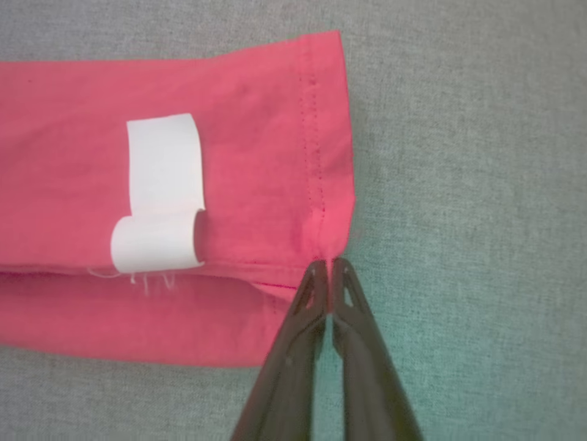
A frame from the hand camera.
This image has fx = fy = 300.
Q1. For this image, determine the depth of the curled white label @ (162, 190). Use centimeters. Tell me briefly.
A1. Along the camera's viewing axis, the curled white label @ (162, 190) is 12.0cm out.

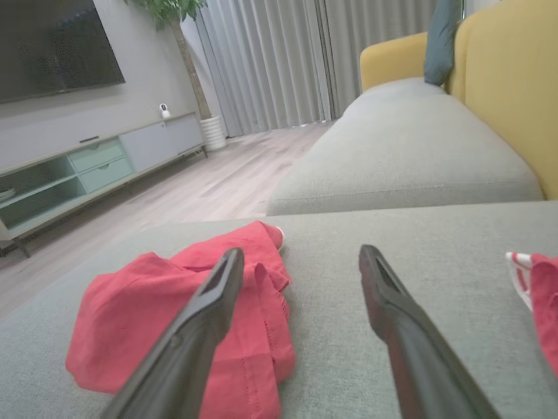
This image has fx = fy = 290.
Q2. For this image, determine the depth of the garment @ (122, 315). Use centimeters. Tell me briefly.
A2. Along the camera's viewing axis, the garment @ (122, 315) is 19.1cm out.

